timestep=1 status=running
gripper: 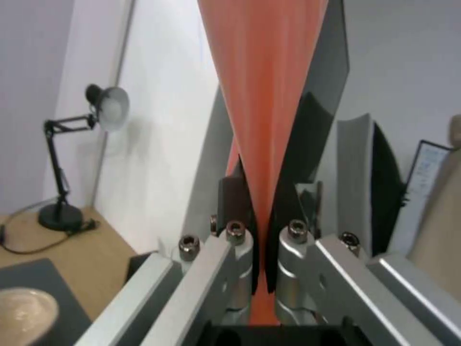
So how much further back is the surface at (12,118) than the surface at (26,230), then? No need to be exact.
0.27 m.

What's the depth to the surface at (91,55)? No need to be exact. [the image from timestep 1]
1.09 m.

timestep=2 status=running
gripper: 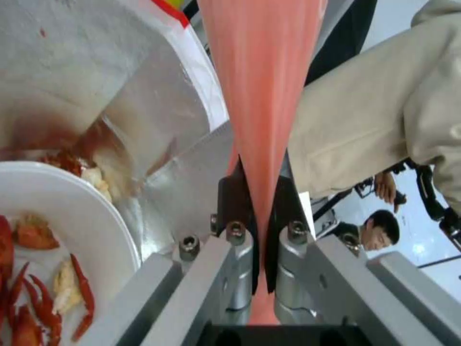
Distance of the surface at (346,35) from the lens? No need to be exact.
1.35 m.

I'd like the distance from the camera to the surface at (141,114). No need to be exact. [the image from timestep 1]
0.95 m.

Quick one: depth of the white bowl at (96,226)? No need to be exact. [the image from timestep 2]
0.33 m.

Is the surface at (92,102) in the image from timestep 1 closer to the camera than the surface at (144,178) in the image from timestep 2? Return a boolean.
False

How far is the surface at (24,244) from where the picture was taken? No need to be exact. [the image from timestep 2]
0.29 m.

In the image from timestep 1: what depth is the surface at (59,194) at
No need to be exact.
0.90 m.

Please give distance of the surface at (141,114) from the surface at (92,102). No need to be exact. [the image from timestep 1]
0.19 m.

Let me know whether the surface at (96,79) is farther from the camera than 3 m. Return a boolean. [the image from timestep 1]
False

